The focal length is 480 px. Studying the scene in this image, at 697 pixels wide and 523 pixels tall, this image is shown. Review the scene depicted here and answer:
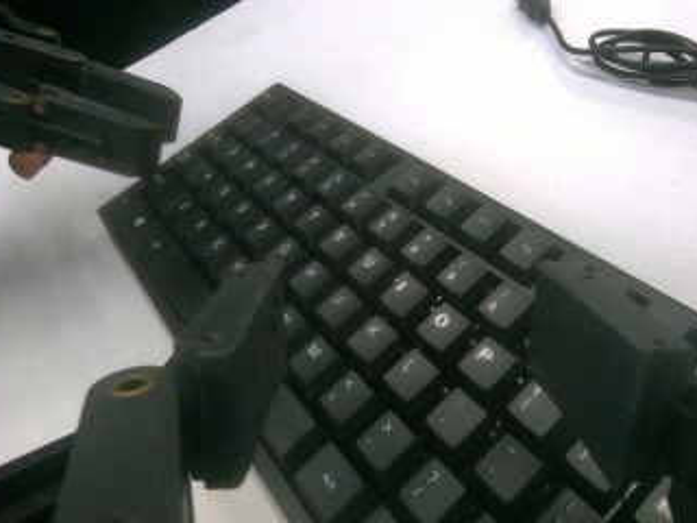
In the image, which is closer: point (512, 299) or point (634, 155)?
point (512, 299)

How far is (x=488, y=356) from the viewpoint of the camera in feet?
0.468

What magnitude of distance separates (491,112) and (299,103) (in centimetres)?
10.5

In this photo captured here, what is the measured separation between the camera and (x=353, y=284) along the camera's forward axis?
0.177 m

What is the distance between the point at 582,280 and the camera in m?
0.086

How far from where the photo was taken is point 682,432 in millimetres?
64

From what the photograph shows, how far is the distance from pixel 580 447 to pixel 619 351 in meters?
0.064

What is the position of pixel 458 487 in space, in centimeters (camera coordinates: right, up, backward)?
(2.9, -6.0, -12.4)

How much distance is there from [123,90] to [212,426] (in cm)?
19.0

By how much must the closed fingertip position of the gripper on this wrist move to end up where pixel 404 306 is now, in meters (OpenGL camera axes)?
(0.006, -0.009, -0.050)

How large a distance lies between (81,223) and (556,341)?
0.279 metres

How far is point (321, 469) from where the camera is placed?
0.138 metres

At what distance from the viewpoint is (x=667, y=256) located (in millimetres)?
171

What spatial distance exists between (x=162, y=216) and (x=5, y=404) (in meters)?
0.107

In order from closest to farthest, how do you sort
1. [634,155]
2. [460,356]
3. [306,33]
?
[460,356] → [634,155] → [306,33]

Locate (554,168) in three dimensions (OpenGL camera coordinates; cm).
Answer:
(9.4, 4.2, -21.2)

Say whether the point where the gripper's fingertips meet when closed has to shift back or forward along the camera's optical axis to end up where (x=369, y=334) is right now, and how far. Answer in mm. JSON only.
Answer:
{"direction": "forward", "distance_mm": 48}

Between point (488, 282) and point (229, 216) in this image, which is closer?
point (488, 282)

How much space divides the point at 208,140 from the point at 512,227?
17.5cm

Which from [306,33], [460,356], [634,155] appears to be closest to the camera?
[460,356]

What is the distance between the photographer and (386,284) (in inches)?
6.82

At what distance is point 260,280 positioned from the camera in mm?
89

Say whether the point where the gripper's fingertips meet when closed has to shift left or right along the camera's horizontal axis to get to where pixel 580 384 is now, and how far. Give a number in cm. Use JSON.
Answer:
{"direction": "right", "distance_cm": 2.7}

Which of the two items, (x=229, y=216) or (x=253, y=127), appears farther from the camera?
(x=253, y=127)

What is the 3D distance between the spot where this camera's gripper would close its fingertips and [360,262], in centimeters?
6.8

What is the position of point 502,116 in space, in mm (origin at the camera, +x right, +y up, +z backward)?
(80, 76, -244)

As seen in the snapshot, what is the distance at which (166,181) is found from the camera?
0.828 ft
